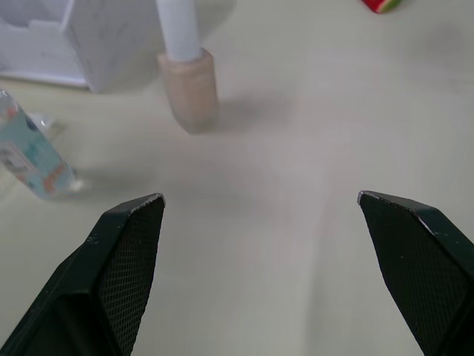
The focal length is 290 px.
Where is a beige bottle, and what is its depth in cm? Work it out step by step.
Position in the image: (187, 64)
Opposite edges: (160, 70), (212, 57)
Span in the image = √((212 − 160)² + (70 − 57)²) = 54 px
Actual span ≈ 3.9 cm
Depth = focal length × actual span ÷ span in the image = 290 × 3.9 ÷ 54 = 20.9 cm
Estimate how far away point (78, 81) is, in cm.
28.7
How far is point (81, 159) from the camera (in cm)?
23.9
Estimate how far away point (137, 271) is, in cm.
7.4
